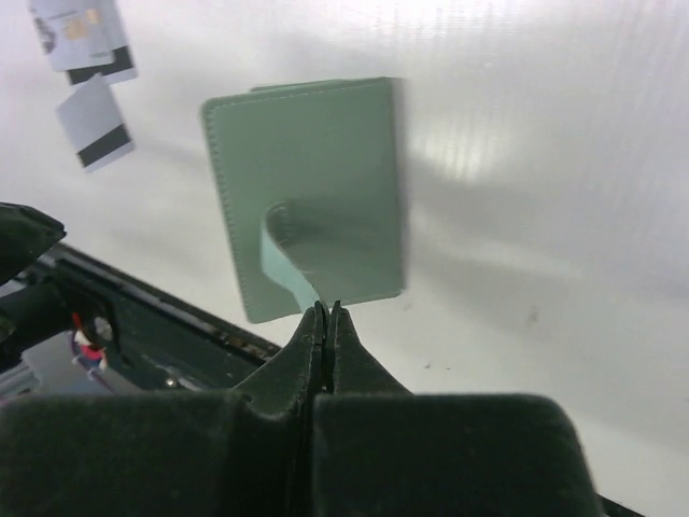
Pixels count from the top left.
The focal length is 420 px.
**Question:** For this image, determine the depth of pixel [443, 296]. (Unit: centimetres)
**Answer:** 20.7 cm

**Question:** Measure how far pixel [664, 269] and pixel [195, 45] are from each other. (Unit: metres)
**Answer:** 0.245 m

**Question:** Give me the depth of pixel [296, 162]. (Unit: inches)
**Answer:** 7.3 in

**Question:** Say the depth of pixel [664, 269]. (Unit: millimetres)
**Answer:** 151 mm

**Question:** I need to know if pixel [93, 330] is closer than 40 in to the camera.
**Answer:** yes

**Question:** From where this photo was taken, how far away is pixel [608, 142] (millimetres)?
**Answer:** 145 mm

